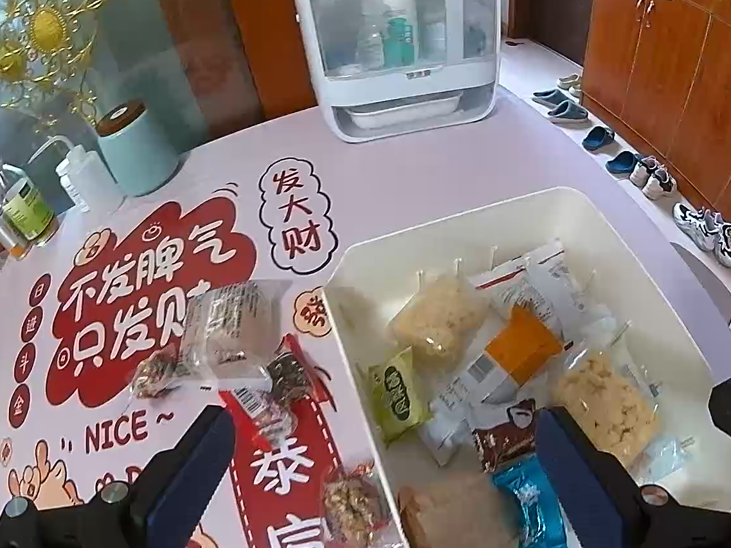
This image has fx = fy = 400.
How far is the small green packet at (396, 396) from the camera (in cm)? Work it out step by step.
Actual span ≈ 5.6 cm
Endpoints: (387, 361), (406, 431)
Span in the image = √((406 − 387)² + (431 − 361)²) = 73 px
Depth = focal length × actual span ÷ span in the image = 400 × 5.6 ÷ 73 = 30.7 cm
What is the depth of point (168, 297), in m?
0.406
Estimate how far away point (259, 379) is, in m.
0.303
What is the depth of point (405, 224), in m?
0.427
